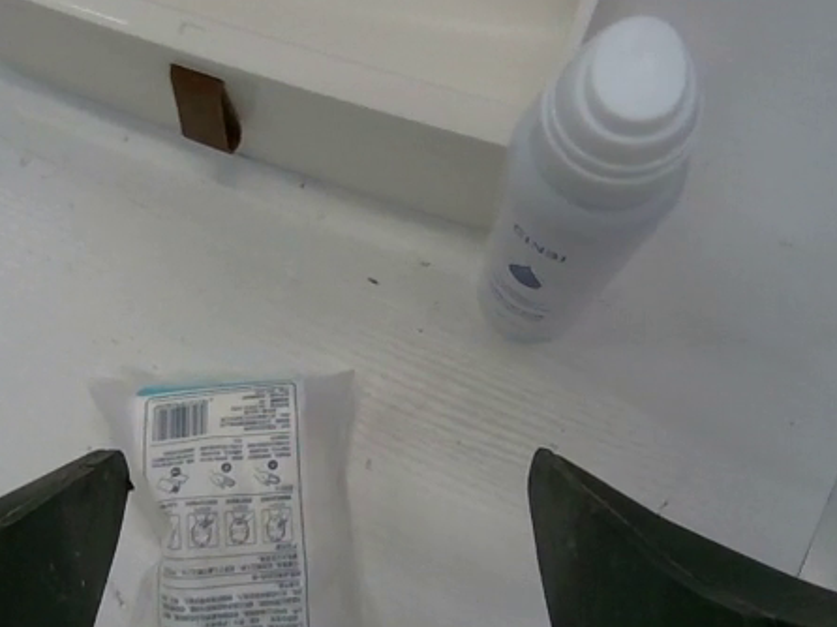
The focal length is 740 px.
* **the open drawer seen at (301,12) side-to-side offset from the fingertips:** Left 20 millimetres.
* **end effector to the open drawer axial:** 247 millimetres.
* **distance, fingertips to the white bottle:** 81 millimetres.
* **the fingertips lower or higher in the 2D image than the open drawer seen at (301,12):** Lower.
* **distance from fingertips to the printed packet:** 107 millimetres.
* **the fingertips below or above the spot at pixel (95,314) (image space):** Below.
